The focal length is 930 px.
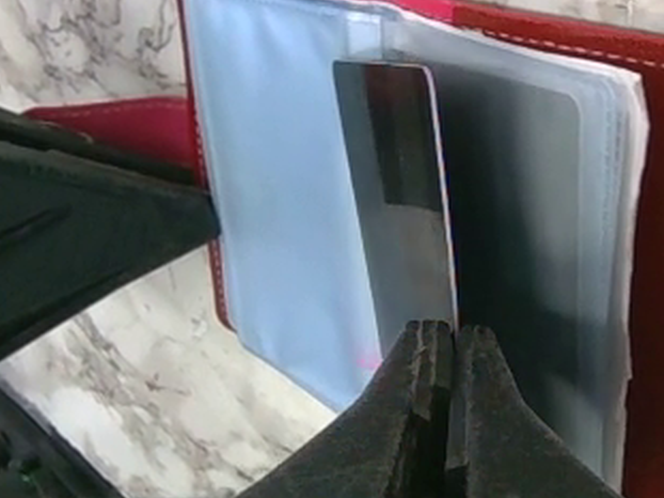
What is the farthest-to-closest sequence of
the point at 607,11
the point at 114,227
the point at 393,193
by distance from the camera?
the point at 114,227 > the point at 393,193 > the point at 607,11

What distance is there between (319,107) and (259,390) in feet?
0.36

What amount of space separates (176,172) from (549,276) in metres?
0.13

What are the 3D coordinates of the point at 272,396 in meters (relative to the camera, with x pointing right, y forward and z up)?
(-0.016, 0.272, -0.042)

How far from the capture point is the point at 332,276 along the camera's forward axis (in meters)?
0.21

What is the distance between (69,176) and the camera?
8.89 inches

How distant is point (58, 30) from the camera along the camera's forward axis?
32.0 cm

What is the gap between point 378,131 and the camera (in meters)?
0.17

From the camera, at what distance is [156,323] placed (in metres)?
0.33

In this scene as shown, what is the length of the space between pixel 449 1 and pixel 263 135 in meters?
0.06

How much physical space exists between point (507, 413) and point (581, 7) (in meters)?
0.07

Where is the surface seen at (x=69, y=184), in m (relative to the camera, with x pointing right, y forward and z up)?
(-0.059, 0.227, 0.015)

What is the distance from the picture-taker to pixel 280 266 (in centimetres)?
22.4

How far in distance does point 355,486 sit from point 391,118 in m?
0.09

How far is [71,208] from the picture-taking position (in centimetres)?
23.0

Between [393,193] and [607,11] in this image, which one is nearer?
[607,11]

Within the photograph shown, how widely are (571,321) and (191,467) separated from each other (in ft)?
0.72

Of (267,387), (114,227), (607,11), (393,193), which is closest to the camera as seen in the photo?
(607,11)

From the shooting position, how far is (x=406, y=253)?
0.17 m

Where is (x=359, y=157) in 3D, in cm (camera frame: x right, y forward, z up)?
(0.6, 17.7, 1.7)

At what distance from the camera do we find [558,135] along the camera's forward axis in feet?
0.46

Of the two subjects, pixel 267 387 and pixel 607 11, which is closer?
pixel 607 11
